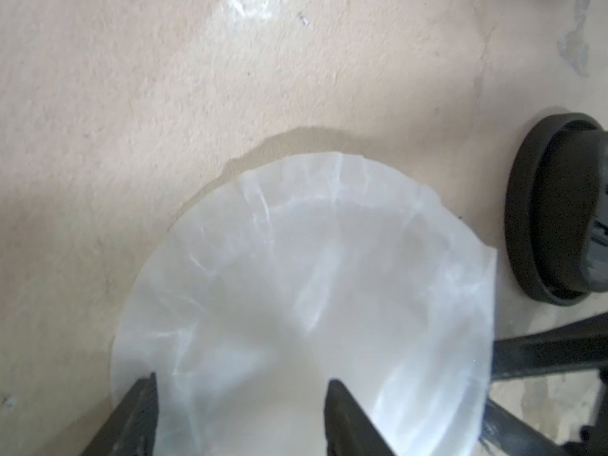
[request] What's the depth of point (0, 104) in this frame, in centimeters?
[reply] Maybe 6.7 centimeters.
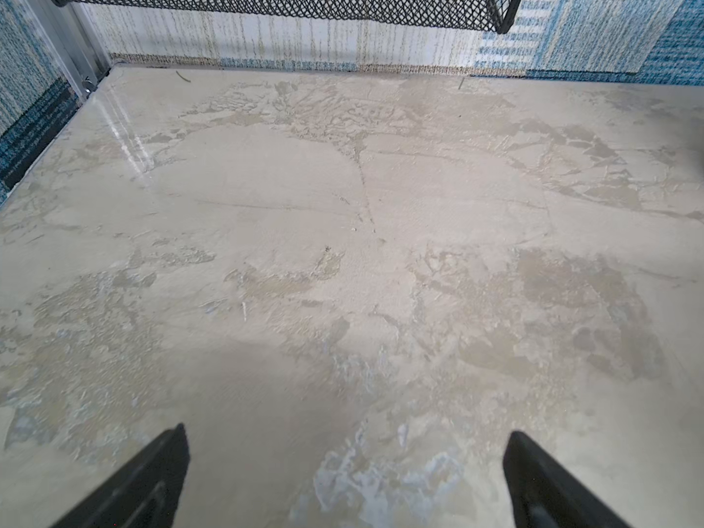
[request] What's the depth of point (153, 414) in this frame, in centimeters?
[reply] Maybe 15.6 centimeters.
